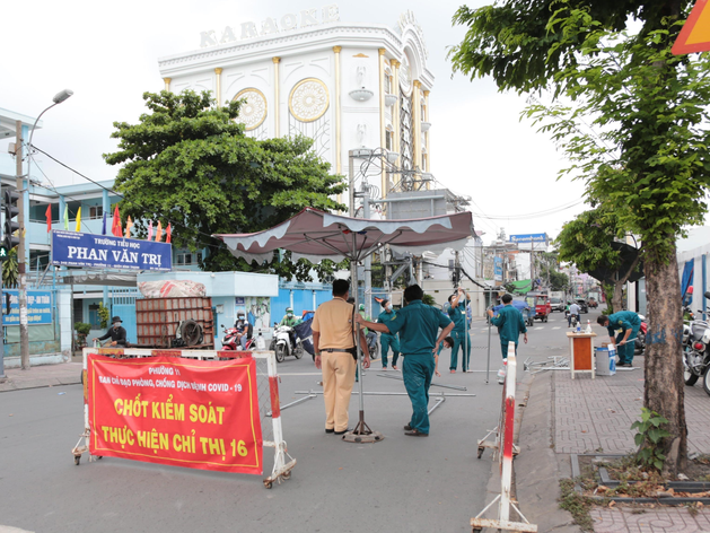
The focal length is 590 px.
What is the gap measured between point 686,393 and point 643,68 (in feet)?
20.4

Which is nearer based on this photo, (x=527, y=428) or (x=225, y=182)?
(x=527, y=428)

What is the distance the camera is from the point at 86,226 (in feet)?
114

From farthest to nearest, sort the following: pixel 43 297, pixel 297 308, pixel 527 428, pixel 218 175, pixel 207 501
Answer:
pixel 297 308, pixel 218 175, pixel 43 297, pixel 527 428, pixel 207 501

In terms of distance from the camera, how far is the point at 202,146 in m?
22.9

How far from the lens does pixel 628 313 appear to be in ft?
40.7

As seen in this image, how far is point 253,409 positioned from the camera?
200 inches

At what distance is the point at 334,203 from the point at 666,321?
70.8 ft

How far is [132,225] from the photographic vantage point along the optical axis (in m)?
24.5

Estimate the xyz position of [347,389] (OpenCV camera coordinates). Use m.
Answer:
(-0.10, 1.42, 6.82)

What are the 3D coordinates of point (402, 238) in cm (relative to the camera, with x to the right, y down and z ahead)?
(63, -37, 791)

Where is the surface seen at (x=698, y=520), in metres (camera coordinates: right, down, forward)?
(2.19, 1.62, 3.87)

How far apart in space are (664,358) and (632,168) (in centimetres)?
154

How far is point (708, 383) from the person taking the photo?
8.41 meters

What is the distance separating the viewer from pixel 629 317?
12378 millimetres

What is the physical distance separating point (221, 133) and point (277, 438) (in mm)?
20607

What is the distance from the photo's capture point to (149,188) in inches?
905

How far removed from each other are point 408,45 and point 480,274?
79.6ft

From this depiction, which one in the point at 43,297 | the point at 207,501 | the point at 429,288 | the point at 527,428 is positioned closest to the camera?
the point at 207,501

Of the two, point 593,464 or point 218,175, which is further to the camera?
point 218,175

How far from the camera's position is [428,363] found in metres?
6.81

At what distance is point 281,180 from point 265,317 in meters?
5.86

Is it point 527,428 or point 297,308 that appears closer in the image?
point 527,428
